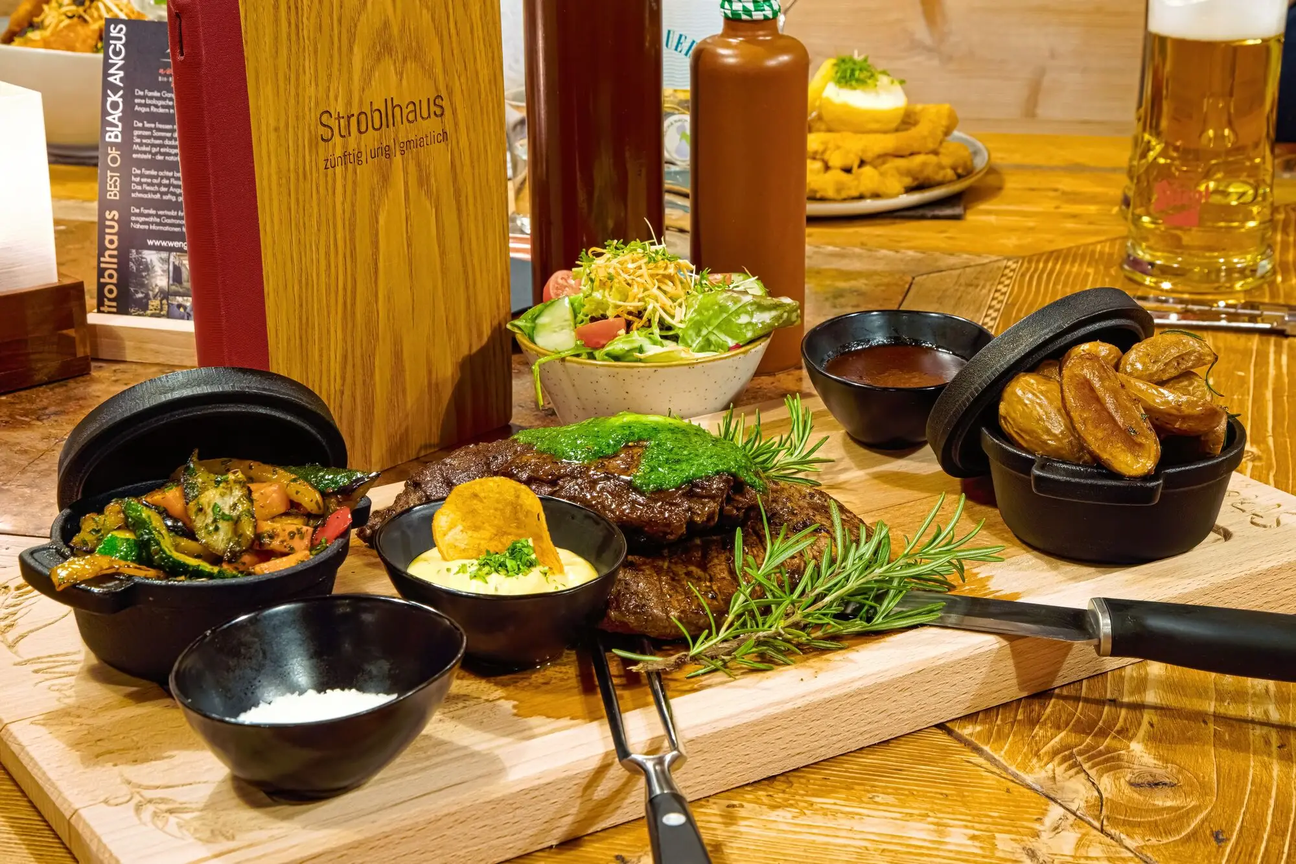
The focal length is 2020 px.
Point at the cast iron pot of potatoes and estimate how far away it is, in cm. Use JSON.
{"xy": [1094, 431], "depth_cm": 77.1}
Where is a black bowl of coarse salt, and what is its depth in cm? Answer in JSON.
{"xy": [317, 688], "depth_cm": 67.1}
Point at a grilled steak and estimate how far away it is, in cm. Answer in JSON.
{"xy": [647, 522], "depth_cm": 75.8}
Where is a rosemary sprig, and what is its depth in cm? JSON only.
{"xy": [820, 594], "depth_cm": 75.5}
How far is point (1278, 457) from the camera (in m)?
0.94
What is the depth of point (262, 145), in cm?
81.1
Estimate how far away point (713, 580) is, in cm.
75.5
